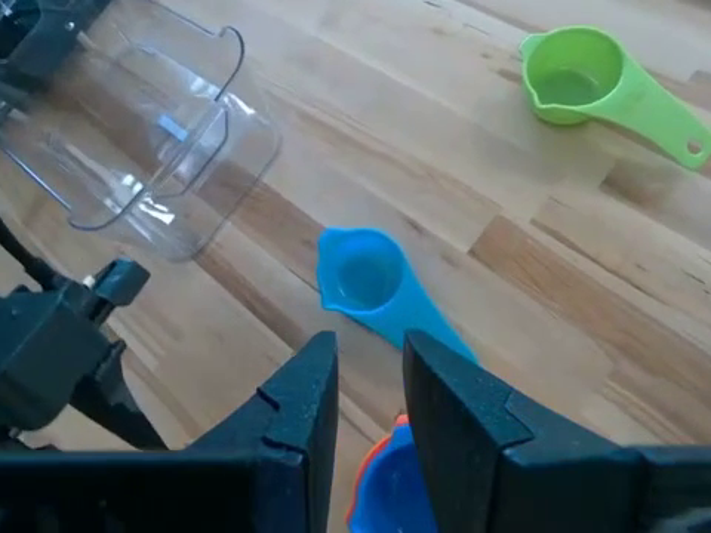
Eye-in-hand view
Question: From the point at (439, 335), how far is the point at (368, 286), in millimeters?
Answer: Roughly 60 mm in a straight line.

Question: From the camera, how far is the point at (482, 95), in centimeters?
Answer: It's 38.4 cm away.

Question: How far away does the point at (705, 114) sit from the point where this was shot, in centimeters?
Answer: Maybe 34.4 cm.

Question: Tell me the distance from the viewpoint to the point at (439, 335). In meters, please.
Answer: Its depth is about 0.322 m.

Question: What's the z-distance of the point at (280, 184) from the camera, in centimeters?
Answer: I'd say 39.9 cm.

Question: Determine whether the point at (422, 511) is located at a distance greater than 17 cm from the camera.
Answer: yes

